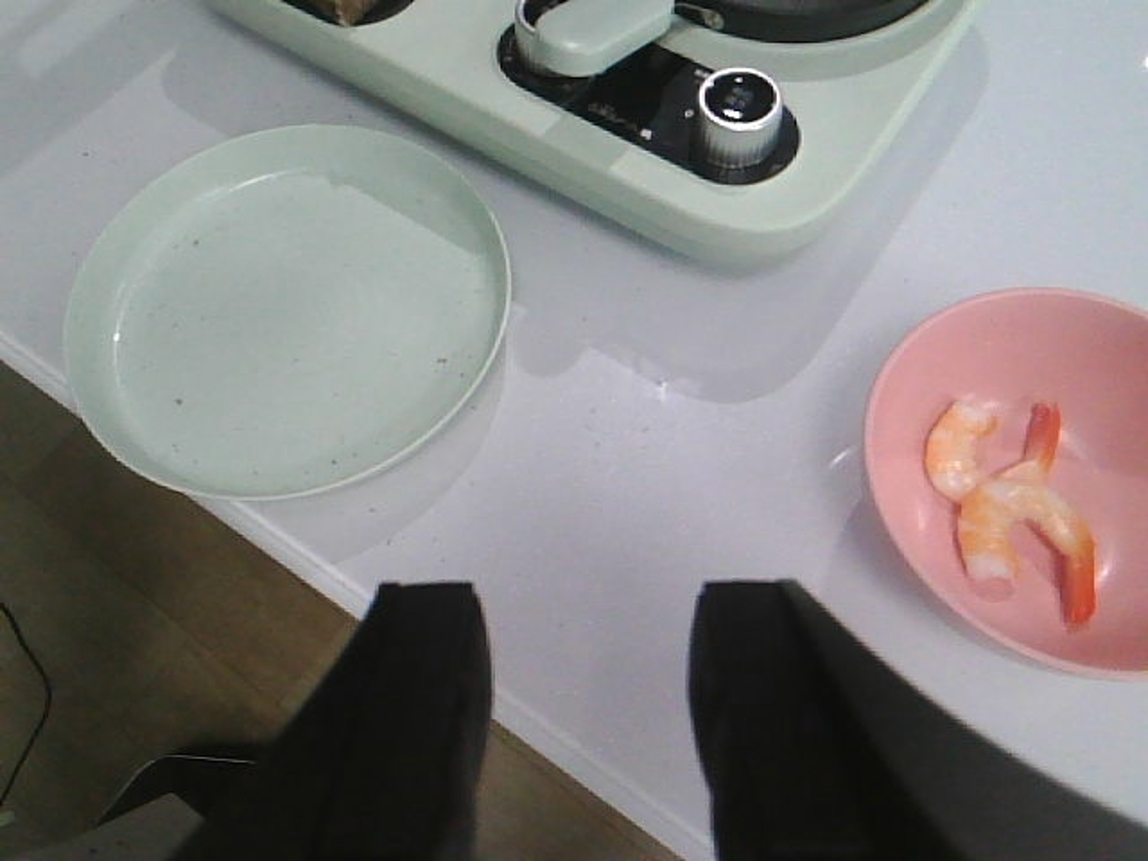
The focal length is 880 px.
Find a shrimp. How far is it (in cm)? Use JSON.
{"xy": [965, 422], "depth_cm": 33.7}
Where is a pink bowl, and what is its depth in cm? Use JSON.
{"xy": [1010, 348], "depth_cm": 33.0}
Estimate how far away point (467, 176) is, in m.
0.426
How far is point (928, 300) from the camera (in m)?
0.390
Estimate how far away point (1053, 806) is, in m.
0.069
